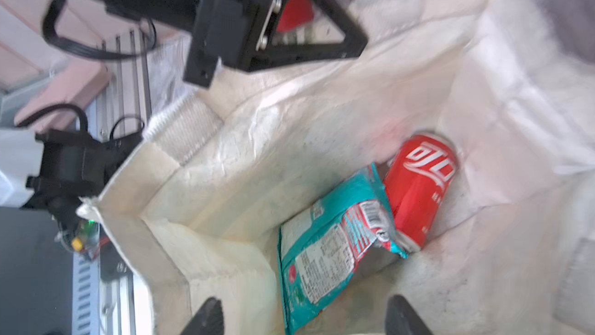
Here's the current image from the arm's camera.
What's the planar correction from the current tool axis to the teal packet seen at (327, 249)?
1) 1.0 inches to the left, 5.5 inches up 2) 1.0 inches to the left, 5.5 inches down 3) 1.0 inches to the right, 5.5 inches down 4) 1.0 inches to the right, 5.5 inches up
3
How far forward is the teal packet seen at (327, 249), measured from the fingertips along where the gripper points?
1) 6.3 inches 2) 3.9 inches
1
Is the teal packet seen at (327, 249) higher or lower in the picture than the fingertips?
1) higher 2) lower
1
